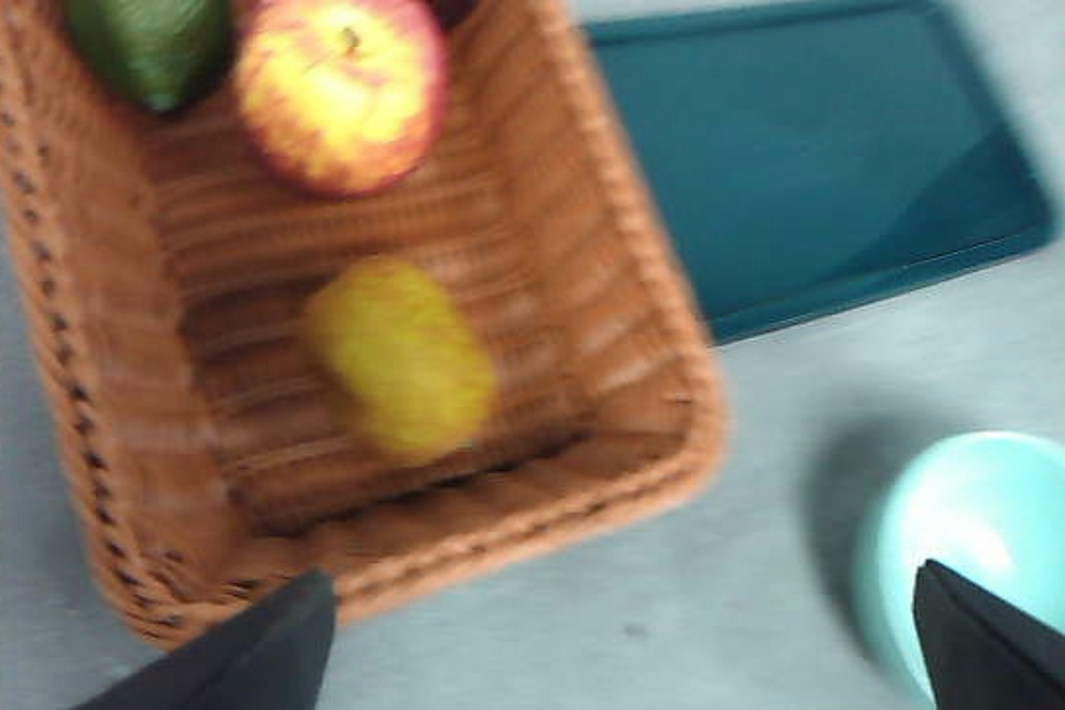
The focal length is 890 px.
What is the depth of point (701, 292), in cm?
38.6
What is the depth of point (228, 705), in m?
0.095
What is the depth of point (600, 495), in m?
0.282
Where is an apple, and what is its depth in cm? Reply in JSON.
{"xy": [341, 77], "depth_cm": 28.4}
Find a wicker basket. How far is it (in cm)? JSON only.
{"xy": [633, 366], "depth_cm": 32.5}
